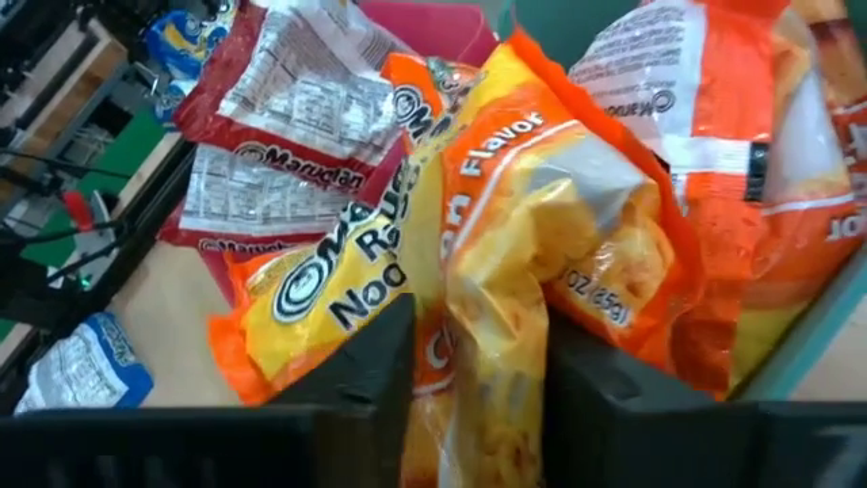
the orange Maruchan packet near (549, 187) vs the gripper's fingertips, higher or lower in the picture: higher
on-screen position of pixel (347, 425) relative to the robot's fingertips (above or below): below
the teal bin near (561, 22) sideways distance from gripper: 4.2 centimetres right
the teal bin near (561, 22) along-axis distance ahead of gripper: 10.2 centimetres
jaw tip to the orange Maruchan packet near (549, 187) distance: 4.3 centimetres
